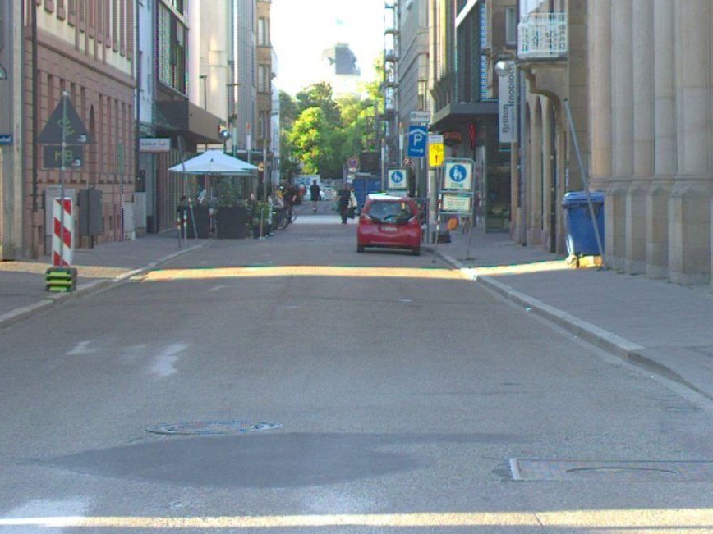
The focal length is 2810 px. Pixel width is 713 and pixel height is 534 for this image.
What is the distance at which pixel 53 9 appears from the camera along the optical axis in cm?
5874

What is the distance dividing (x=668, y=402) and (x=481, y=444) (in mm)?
3406

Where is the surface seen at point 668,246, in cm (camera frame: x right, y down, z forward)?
(502, -32, 4522)

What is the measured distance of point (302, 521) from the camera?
12.0 meters

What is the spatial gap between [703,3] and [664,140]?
6280 mm

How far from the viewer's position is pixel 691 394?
19.2m

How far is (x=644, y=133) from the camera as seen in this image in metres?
48.5

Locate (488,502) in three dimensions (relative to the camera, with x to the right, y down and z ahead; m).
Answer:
(0.60, 1.06, 12.72)

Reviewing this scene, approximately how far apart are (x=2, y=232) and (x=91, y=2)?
40.4ft

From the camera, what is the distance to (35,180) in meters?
56.3

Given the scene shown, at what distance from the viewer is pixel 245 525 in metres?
11.9

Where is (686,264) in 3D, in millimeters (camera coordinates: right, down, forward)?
(4954, -33, 42231)

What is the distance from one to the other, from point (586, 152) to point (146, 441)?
46.7 metres

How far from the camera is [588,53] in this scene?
196 feet

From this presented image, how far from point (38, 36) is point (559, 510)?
44.9 metres

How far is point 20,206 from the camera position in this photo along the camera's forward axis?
185ft

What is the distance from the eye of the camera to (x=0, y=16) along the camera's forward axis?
52.1 meters
